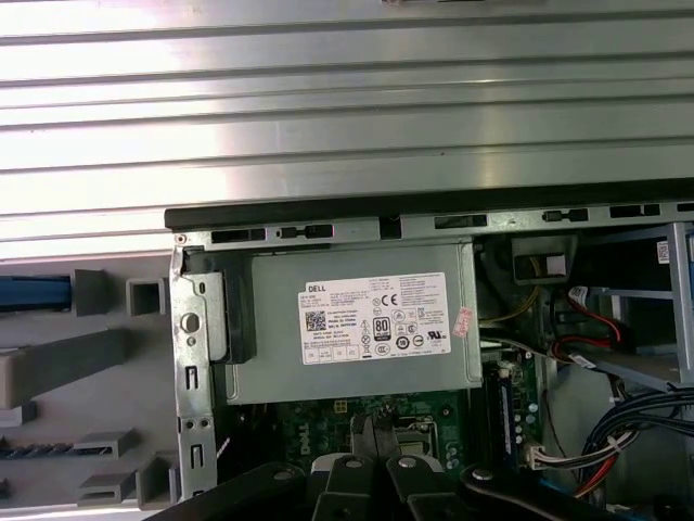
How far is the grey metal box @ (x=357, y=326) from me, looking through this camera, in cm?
22.2 cm
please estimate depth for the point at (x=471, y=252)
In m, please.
0.224 m
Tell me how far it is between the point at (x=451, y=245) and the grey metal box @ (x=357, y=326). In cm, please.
6.4 cm
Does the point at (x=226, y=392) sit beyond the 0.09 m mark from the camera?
yes
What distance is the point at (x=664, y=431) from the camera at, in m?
0.376 m
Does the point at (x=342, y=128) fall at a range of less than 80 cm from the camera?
yes
